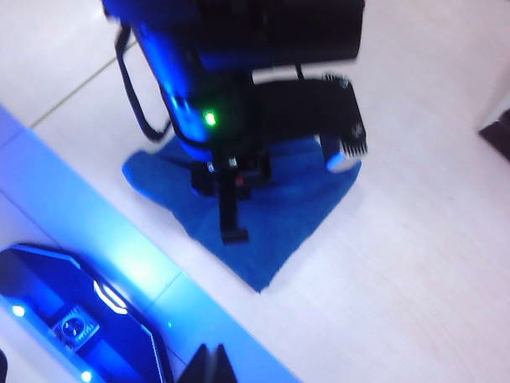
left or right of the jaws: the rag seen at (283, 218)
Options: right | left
right
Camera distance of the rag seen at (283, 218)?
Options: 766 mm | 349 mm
349 mm
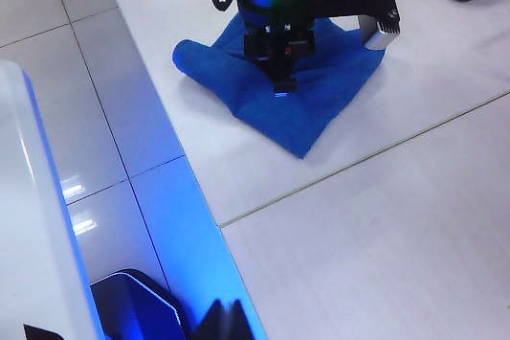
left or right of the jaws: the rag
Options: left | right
right
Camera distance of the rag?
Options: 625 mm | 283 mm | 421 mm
421 mm
